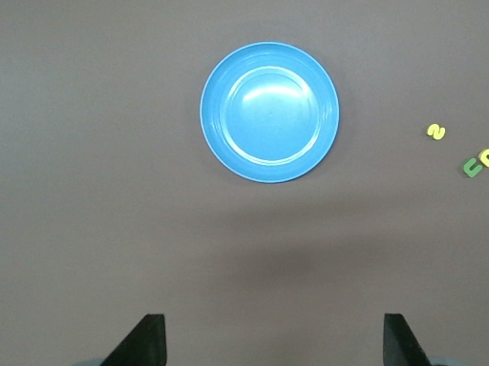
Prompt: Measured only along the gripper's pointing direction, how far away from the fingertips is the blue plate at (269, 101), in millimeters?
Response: approximately 392 millimeters

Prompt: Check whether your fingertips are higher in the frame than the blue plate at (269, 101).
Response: no

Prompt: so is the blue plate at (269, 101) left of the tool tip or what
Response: yes

